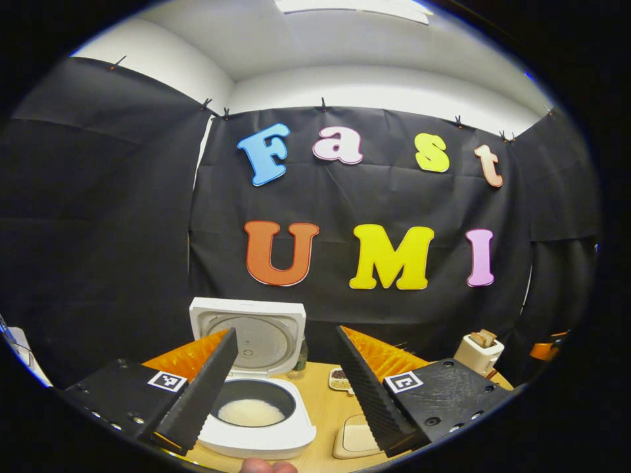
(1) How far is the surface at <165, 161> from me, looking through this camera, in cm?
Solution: 65.9 centimetres
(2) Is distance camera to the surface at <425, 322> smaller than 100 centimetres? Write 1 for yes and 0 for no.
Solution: 1
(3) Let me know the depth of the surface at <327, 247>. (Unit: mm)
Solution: 805 millimetres
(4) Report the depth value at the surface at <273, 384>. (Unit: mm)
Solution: 343 millimetres
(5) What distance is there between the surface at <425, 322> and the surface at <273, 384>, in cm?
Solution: 64.5 centimetres
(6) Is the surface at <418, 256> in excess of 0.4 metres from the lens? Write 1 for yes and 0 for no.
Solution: 1
